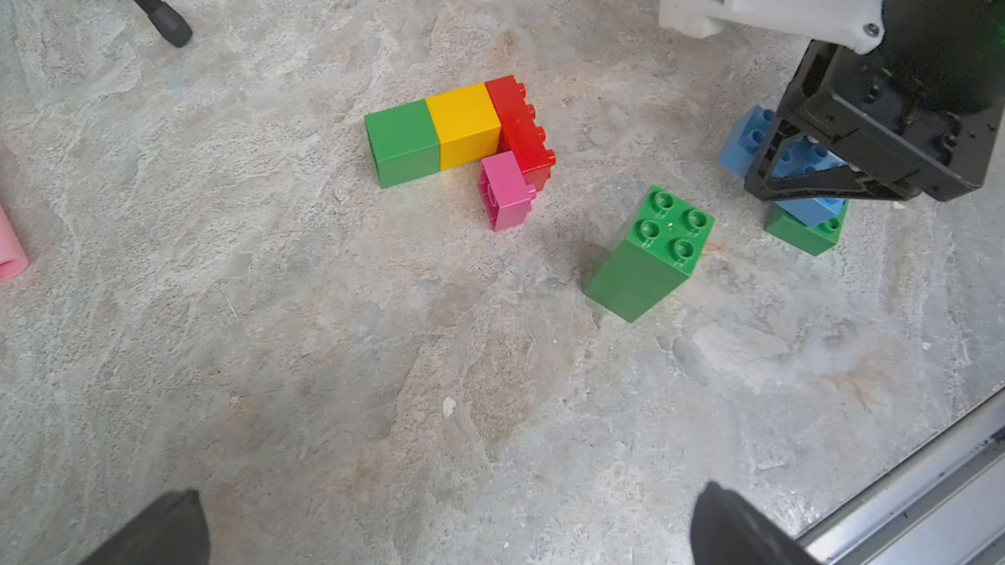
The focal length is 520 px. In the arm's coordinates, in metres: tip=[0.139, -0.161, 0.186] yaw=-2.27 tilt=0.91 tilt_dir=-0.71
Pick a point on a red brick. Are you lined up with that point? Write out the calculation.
Red brick: pixel (526, 123)
Going straight down, the gripper lands at: (442, 488)
Offset right in the image ≈ 0.046 m
Offset up in the image ≈ 0.178 m
Image right, in the arm's axes = (cos(yaw), sin(yaw)) = (cos(-2.27), sin(-2.27)) = (-0.644, -0.765)
Image up, in the arm's axes = (-sin(yaw), cos(yaw)) = (0.765, -0.644)
Move = offset right * image right + offset up * image up = 0.046 * (-0.644, -0.765) + 0.178 * (0.765, -0.644) = (0.107, -0.150) m
Target = tip + move = (0.139, -0.161) + (0.107, -0.150) = (0.246, -0.311) m
Length of the move = sqrt(0.107^2 + (-0.150)^2) = 0.184 m
Lined up (within 0.02 m)? 0.184 >= 0.02, so no
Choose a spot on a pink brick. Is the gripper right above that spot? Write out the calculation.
Pink brick: pixel (504, 195)
Going straight down, the gripper lands at: (442, 488)
Offset right in the image ≈ 0.032 m
Offset up in the image ≈ 0.136 m
Image right, in the arm's axes = (cos(yaw), sin(yaw)) = (cos(-2.27), sin(-2.27)) = (-0.644, -0.765)
Image up, in the arm's axes = (-sin(yaw), cos(yaw)) = (0.765, -0.644)
Move = offset right * image right + offset up * image up = 0.032 * (-0.644, -0.765) + 0.136 * (0.765, -0.644) = (0.083, -0.112) m
Target = tip + move = (0.139, -0.161) + (0.083, -0.112) = (0.222, -0.273) m
Length of the move = sqrt(0.083^2 + (-0.112)^2) = 0.139 m
Lined up (within 0.02 m)? 0.139 >= 0.02, so no
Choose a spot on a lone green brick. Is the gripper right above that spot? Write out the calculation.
Lone green brick: pixel (807, 232)
Going straight down, the gripper lands at: (442, 488)
Offset right in the image ≈ 0.200 m
Offset up in the image ≈ 0.119 m
Image right, in the arm's axes = (cos(yaw), sin(yaw)) = (cos(-2.27), sin(-2.27)) = (-0.644, -0.765)
Image up, in the arm's axes = (-sin(yaw), cos(yaw)) = (0.765, -0.644)
Move = offset right * image right + offset up * image up = 0.200 * (-0.644, -0.765) + 0.119 * (0.765, -0.644) = (-0.038, -0.230) m
Target = tip + move = (0.139, -0.161) + (-0.038, -0.230) = (0.101, -0.391) m
Length of the move = sqrt((-0.038)^2 + (-0.230)^2) = 0.233 m
Lined up (within 0.02 m)? 0.233 >= 0.02, so no
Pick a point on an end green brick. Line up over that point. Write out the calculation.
End green brick: pixel (398, 142)
Going straight down, the gripper lands at: (442, 488)
Offset right in the image ≈ -0.027 m
Offset up in the image ≈ 0.167 m
Image right, in the arm's axes = (cos(yaw), sin(yaw)) = (cos(-2.27), sin(-2.27)) = (-0.644, -0.765)
Image up, in the arm's axes = (-sin(yaw), cos(yaw)) = (0.765, -0.644)
Move = offset right * image right + offset up * image up = -0.027 * (-0.644, -0.765) + 0.167 * (0.765, -0.644) = (0.145, -0.087) m
Target = tip + move = (0.139, -0.161) + (0.145, -0.087) = (0.284, -0.248) m
Length of the move = sqrt(0.145^2 + (-0.087)^2) = 0.169 m
Lined up to begin with (within 0.02 m)? 0.169 >= 0.02, so no
